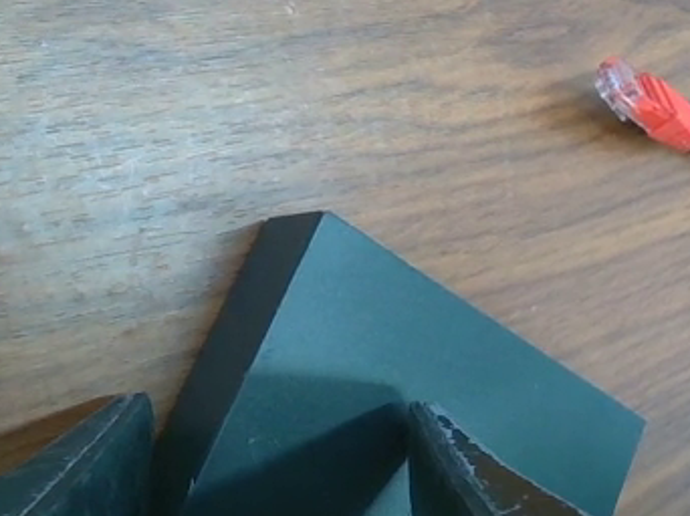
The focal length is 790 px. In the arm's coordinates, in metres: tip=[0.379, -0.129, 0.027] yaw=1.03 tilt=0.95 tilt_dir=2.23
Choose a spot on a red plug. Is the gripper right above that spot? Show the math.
Red plug: pixel (642, 99)
Spot straight below the gripper: (278, 418)
Offset right in the image ≈ 0.113 m
Offset up in the image ≈ 0.077 m
Image right, in the arm's axes = (cos(yaw), sin(yaw)) = (cos(1.03), sin(1.03)) = (0.515, 0.857)
Image up, in the arm's axes = (-sin(yaw), cos(yaw)) = (-0.857, 0.515)
Move = offset right × image right + offset up × image up = 0.113 × (0.515, 0.857) + 0.077 × (-0.857, 0.515) = (-0.008, 0.136) m
Target = tip + move = (0.379, -0.129) + (-0.008, 0.136) = (0.371, 0.007) m
Distance to move = √((-0.008)² + 0.136²) = 0.136 m
Lined up (within 0.02 m)? 0.136 ≥ 0.02, so no
